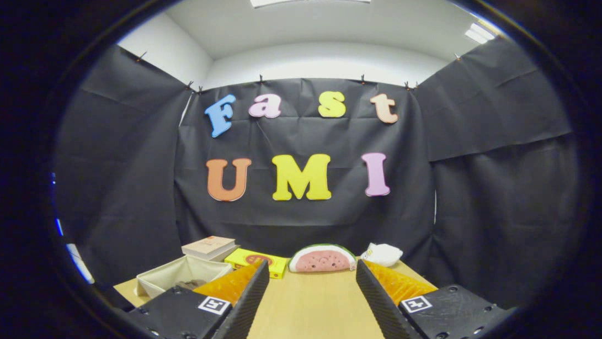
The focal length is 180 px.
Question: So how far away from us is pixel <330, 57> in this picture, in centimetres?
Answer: 146.9

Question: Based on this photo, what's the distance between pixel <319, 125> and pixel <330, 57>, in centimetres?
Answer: 105.9

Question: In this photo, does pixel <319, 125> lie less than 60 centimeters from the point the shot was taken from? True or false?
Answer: False

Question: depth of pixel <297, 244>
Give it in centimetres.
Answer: 97.5

